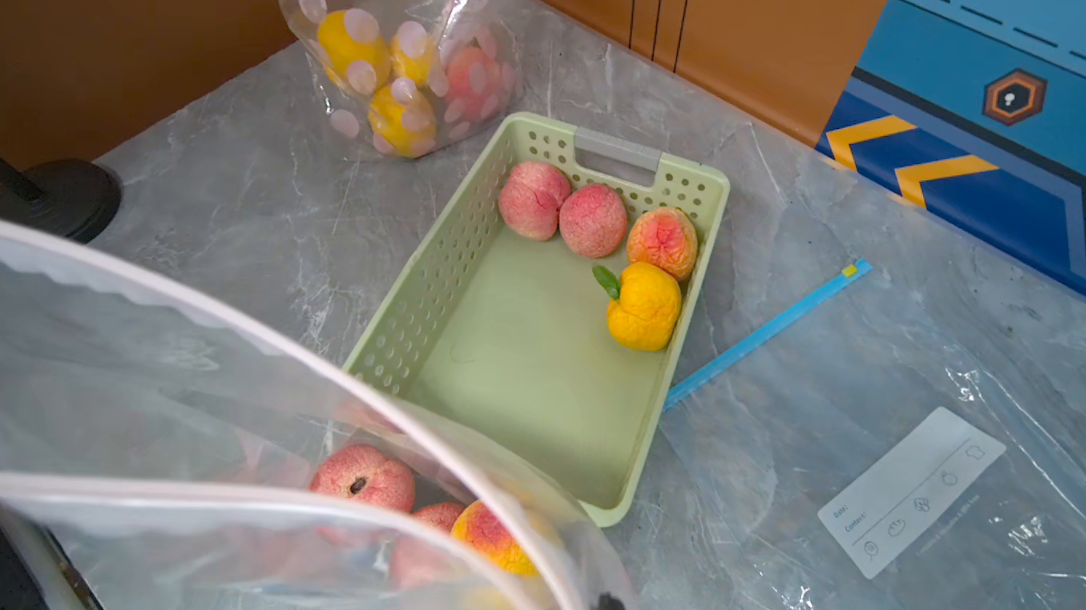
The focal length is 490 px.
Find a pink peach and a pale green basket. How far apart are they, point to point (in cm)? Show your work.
Pink peach: at (594, 210), depth ≈ 43.1 cm
Pale green basket: at (488, 341), depth ≈ 43.5 cm
Offset across the image ≈ 14.3 cm
Depth offset = 43.5 - 43.1 = 0.4 cm
Distance = √(offset across the image² + depth offset²) = √(14.3² + 0.4²) = 14.3 cm
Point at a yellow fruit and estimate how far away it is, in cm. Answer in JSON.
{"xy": [643, 311], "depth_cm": 39.1}
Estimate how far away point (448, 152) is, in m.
0.540
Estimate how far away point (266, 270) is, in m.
0.467
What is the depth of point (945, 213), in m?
0.536
